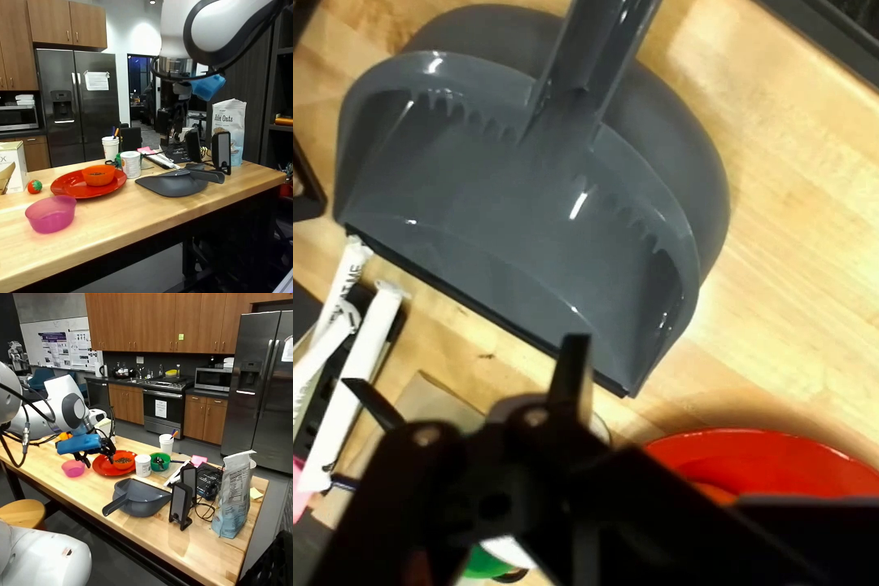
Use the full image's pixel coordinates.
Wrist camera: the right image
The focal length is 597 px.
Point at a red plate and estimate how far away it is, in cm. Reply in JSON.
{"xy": [771, 455], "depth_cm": 40.7}
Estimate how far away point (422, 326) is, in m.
0.44
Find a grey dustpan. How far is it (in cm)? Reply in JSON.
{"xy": [517, 187], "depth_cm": 35.6}
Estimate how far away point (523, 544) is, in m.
0.11
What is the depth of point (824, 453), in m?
0.39
